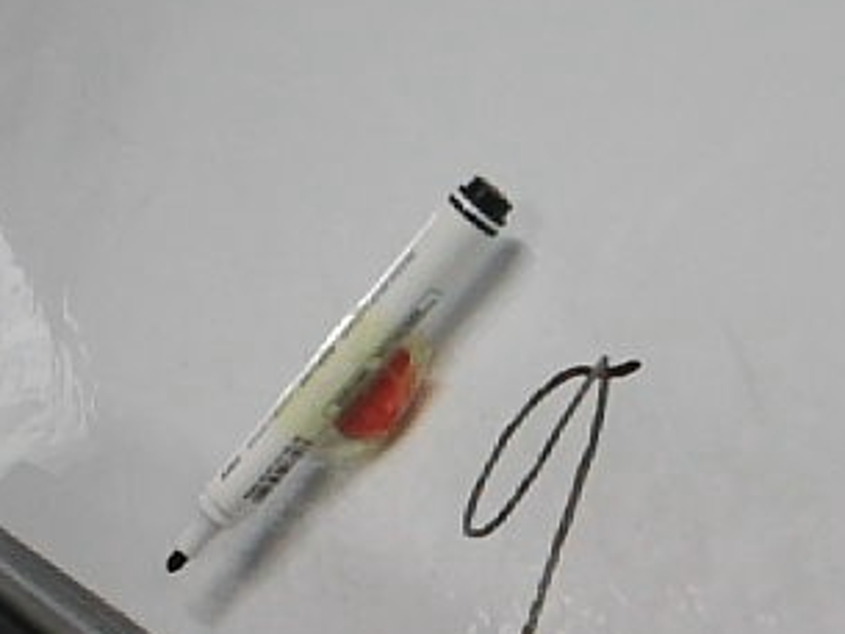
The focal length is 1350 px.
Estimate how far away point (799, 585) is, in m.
0.28
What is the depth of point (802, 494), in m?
0.28
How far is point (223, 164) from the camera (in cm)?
45.8
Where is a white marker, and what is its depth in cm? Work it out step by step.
Pixel: (447, 256)
Endpoints: (172, 572), (500, 193)
Span in the image = √((500 - 172)² + (572 - 193)²) = 501 px
Actual span ≈ 13.9 cm
Depth = focal length × actual span / span in the image = 1350 × 13.9 / 501 = 37.5 cm
